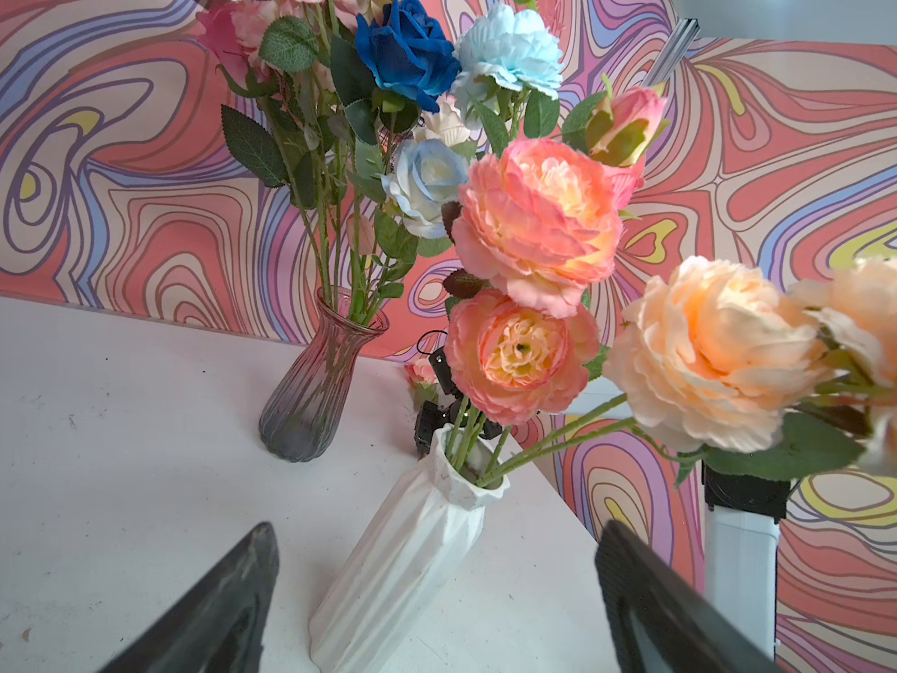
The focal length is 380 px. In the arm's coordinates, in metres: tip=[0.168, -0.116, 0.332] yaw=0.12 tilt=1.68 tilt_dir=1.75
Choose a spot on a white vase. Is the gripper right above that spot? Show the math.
White vase: pixel (421, 534)
Going straight down, the gripper lands: below the image
Error right in the image ≈ 0.071 m
Error up in the image ≈ 0.150 m
Image right, in the arm's axes = (cos(yaw), sin(yaw)) = (cos(0.12), sin(0.12)) = (0.993, 0.120)
Image up, in the arm's axes = (-sin(yaw), cos(yaw)) = (-0.120, 0.993)
Move = error right · image right + error up · image up = 0.071 · (0.993, 0.120) + 0.150 · (-0.120, 0.993) = (0.053, 0.157) m
New position = tip + move = (0.168, -0.116) + (0.053, 0.157) = (0.221, 0.041) m
Length of the move = √(0.053² + 0.157²) = 0.166 m
Lined up (within 0.02 m)? 0.166 ≥ 0.02, so no
